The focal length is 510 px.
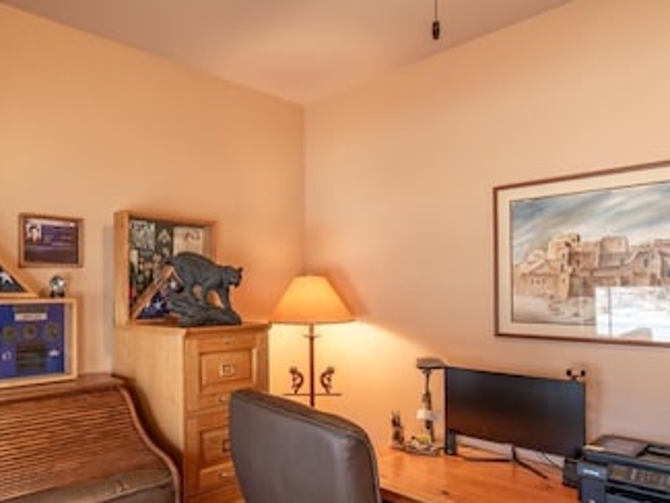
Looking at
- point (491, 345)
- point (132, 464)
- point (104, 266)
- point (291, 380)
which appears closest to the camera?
point (132, 464)

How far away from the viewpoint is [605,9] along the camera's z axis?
8.03 feet

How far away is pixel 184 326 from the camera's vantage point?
2.04 metres

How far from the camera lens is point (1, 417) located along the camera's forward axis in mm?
1515

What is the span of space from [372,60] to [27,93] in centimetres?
174

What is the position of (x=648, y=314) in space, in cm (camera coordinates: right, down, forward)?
(114, 26, 226)

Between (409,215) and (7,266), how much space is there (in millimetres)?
2018

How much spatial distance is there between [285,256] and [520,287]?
1.33 meters

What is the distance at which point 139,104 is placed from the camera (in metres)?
2.44

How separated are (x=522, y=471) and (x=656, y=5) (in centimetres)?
187

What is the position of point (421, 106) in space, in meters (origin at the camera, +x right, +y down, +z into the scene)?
(0.40, -0.75, 2.93)

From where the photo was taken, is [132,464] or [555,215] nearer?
[132,464]

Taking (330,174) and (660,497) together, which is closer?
(660,497)

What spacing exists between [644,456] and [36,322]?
227 cm

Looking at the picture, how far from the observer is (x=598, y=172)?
242 centimetres

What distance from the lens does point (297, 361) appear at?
316 cm

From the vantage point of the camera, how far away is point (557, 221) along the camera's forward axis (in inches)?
97.9

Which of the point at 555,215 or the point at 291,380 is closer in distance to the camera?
the point at 555,215

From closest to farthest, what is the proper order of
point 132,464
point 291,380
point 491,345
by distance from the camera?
point 132,464
point 491,345
point 291,380

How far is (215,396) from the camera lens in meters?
2.02

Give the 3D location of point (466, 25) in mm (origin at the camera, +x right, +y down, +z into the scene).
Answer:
(546, -1015, 2620)

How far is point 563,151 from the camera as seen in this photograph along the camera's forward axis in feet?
8.25

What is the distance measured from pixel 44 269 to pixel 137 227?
46cm
